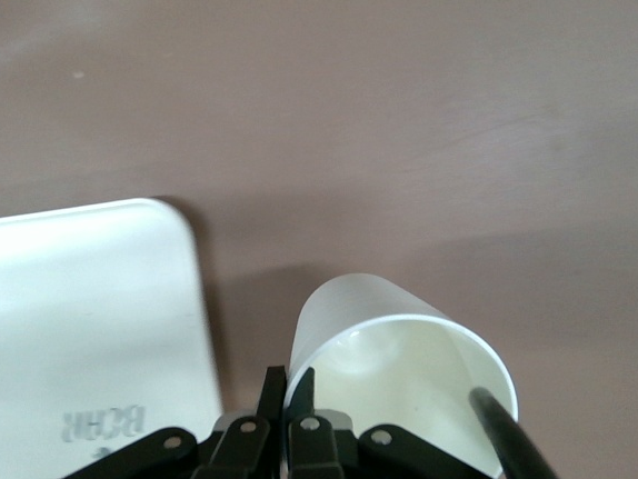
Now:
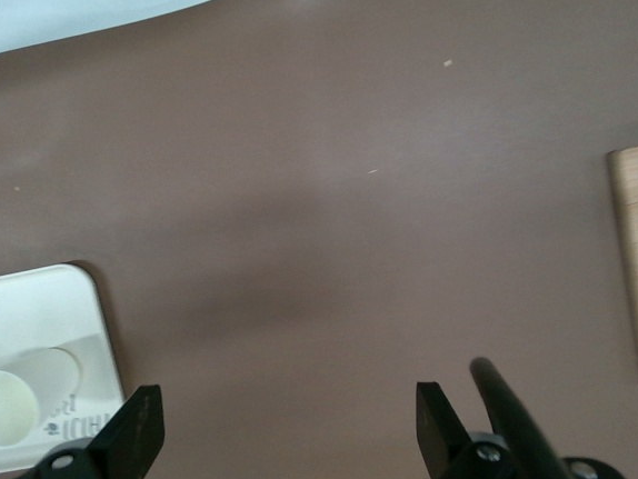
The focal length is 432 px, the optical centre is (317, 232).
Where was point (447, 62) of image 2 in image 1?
out of view
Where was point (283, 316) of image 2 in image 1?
[495, 302]
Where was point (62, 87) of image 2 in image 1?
out of view
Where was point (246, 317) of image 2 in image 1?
[432, 301]
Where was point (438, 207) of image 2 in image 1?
out of view
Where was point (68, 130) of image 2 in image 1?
out of view
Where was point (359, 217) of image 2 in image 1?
out of view
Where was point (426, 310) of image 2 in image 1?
out of view
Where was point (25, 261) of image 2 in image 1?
[82, 192]
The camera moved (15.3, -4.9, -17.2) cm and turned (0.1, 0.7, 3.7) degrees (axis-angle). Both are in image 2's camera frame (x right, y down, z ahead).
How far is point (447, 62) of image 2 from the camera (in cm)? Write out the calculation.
In image 1: out of view, so can't triangulate
Estimated depth ≈ 41.9 cm
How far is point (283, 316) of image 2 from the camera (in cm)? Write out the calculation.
In image 1: (495, 302)
Lens distortion: small
Without the rotation = (495, 302) rotated by (-0.1, -0.7, -3.7) degrees = (493, 291)
Disparity in x = 493 − 283 = 210 px
Pixels from centre = 493 − 317 = 176 px
Depth = (focal length × move right − pixels from centre × move ahead) ÷ disparity = (432 × 15.3 − 176 × (-17.2)) ÷ 210 = (6609.6 − (-3027.2)) ÷ 210 = 9636.8 ÷ 210 = 45.9 cm
